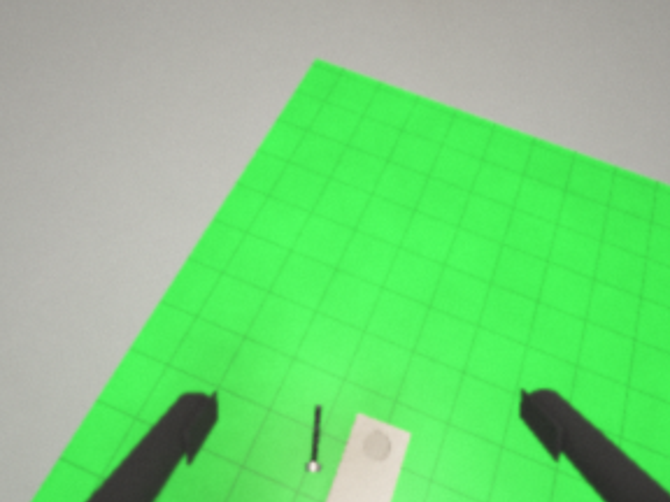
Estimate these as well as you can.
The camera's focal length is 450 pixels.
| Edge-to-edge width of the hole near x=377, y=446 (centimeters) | 2 |
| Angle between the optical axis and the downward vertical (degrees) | 28 |
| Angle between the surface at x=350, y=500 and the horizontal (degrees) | 0 |
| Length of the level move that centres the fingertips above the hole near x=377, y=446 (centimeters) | 3 |
